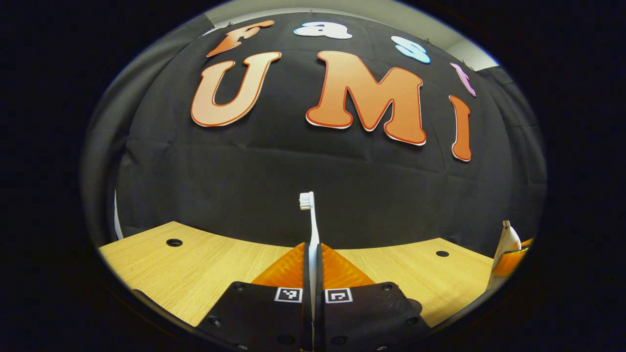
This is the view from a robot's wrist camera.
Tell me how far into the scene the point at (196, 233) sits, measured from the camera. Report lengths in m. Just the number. 0.391
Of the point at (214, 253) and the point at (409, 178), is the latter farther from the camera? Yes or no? yes
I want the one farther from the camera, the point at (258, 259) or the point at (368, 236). point at (368, 236)
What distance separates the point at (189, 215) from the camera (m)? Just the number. 0.409
